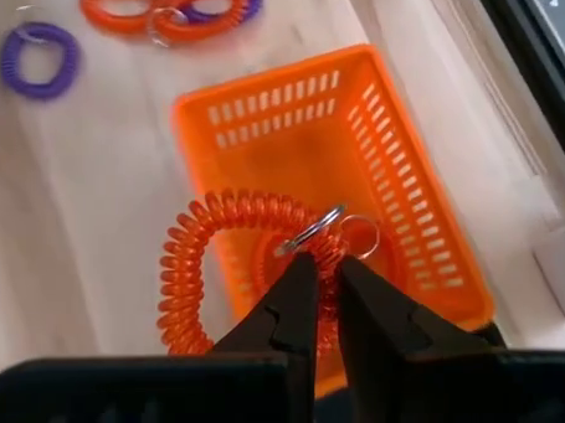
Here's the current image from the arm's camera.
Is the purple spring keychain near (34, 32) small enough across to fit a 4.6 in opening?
Yes.

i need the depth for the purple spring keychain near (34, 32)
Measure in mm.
254 mm.

